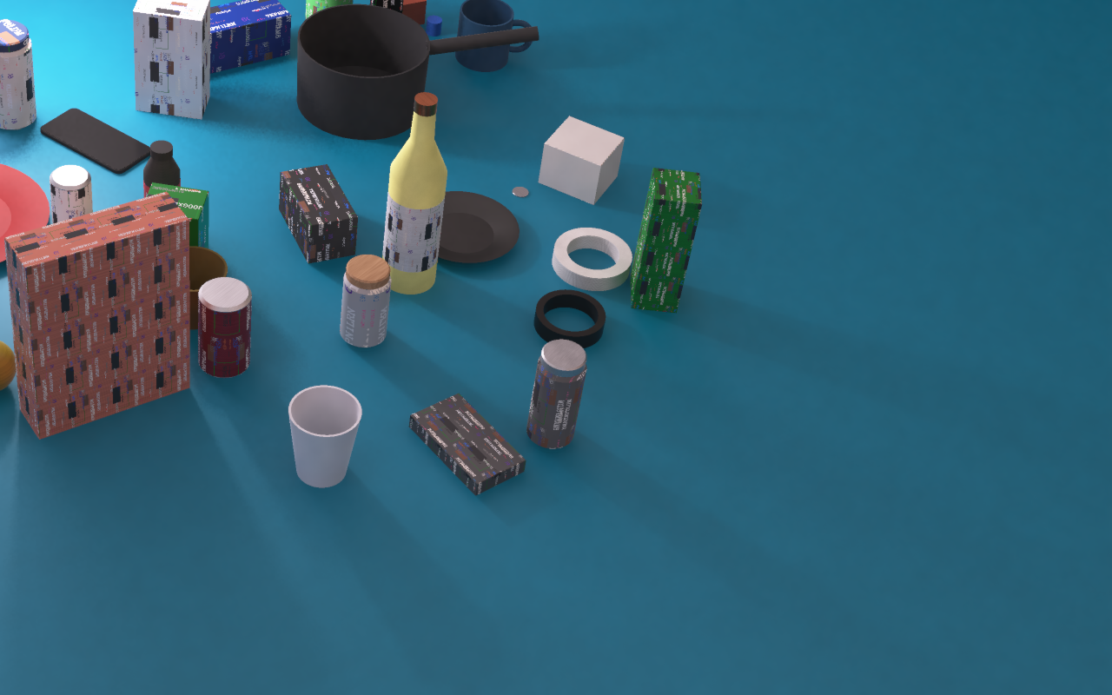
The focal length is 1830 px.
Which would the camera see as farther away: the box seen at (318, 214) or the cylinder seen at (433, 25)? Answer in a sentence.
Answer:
Of the two, the box seen at (318, 214) and the cylinder seen at (433, 25), the farther is the cylinder.
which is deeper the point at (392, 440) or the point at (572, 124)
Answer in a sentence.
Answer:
In terms of distance to the camera, between the point at (392, 440) and the point at (572, 124) the larger belongs to the point at (572, 124).
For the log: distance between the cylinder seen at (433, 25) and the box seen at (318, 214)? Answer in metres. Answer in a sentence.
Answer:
The distance separating the cylinder seen at (433, 25) and the box seen at (318, 214) is roughly 0.60 metres.
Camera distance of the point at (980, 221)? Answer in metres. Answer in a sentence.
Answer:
The camera sees the point at (980, 221) at a depth of 2.83 metres.
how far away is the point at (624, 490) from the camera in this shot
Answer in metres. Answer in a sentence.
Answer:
From where the picture was taken, the point at (624, 490) is about 2.30 metres away.
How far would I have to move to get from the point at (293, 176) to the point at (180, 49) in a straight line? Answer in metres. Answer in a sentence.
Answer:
A string stretched from the point at (293, 176) to the point at (180, 49) would measure 0.28 metres.
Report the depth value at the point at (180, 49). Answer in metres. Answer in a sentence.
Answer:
The distance from the camera to the point at (180, 49) comes out to 2.67 metres.
